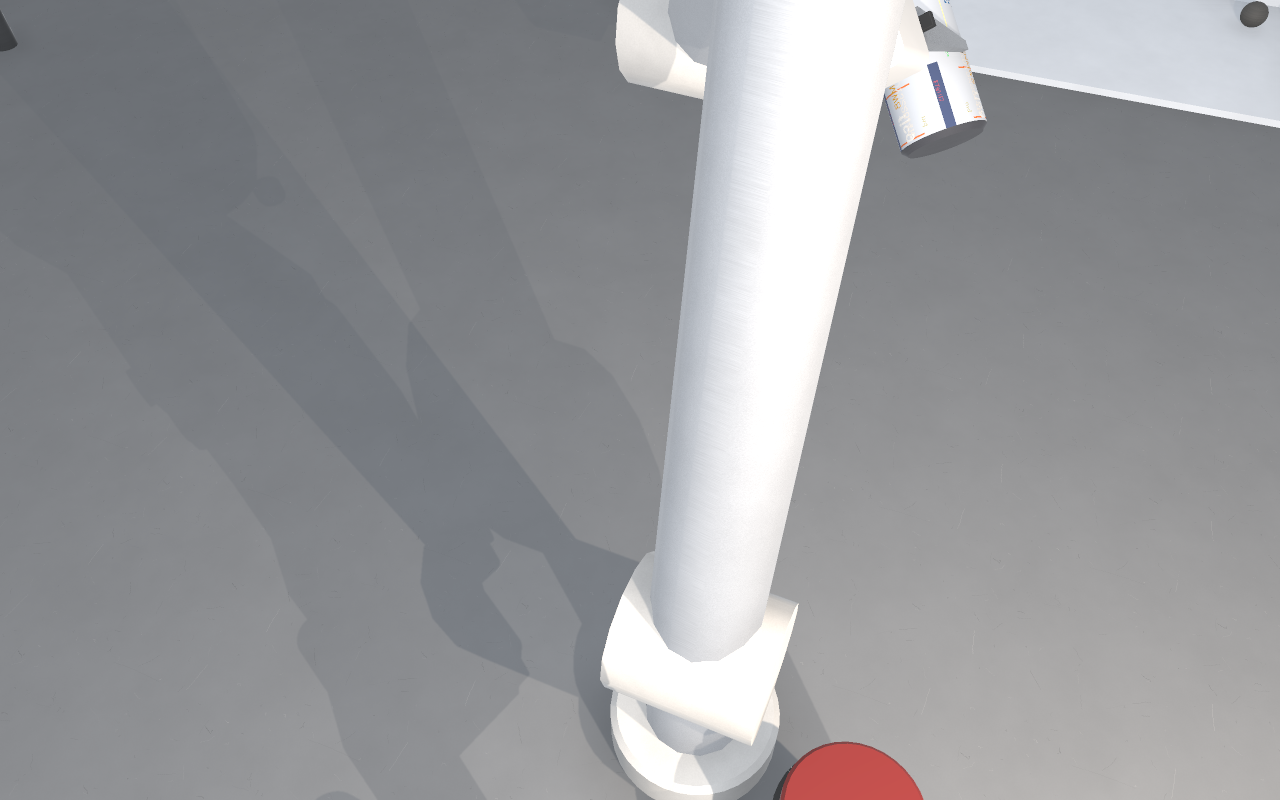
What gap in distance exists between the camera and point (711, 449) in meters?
0.428

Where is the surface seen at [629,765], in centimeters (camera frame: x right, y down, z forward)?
(-0.7, 22.7, 61.2)

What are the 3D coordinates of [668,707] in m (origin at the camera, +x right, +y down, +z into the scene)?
(0.016, 0.169, 0.541)

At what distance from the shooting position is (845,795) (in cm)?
51.1

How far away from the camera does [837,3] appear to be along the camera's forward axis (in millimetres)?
301

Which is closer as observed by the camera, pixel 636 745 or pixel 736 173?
pixel 736 173

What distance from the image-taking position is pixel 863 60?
1.040 feet

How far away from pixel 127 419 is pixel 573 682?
452mm

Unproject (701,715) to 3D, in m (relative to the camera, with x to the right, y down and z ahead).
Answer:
(0.033, 0.171, 0.533)

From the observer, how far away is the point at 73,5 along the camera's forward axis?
1296 millimetres

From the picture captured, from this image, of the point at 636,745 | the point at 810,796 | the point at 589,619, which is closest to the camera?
the point at 810,796

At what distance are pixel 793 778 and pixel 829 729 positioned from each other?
145 millimetres

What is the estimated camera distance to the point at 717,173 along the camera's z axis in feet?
1.159

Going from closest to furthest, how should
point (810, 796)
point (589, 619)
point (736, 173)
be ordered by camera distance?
1. point (736, 173)
2. point (810, 796)
3. point (589, 619)

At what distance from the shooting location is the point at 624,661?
536mm

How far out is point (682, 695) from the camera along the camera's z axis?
0.530 meters

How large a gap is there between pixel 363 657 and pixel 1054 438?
1.867ft

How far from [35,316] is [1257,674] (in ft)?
3.430

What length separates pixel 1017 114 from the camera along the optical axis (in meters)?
1.123

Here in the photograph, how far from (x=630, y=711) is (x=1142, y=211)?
29.67 inches

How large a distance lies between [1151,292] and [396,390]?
0.702m

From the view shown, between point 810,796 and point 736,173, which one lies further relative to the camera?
point 810,796
